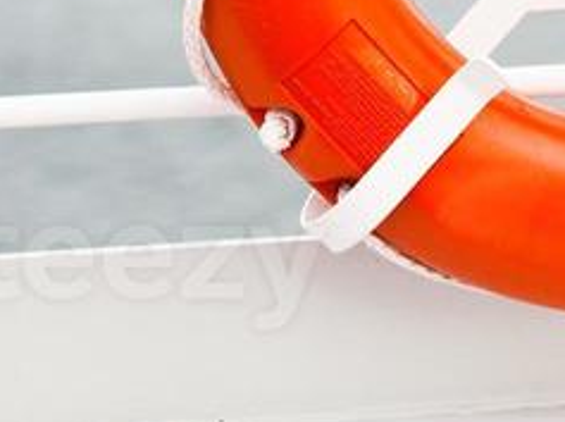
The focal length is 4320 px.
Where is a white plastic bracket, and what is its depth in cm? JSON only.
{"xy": [406, 158], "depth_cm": 322.6}
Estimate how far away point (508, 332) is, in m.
3.463
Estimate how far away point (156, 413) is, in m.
3.464
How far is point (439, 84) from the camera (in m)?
3.241
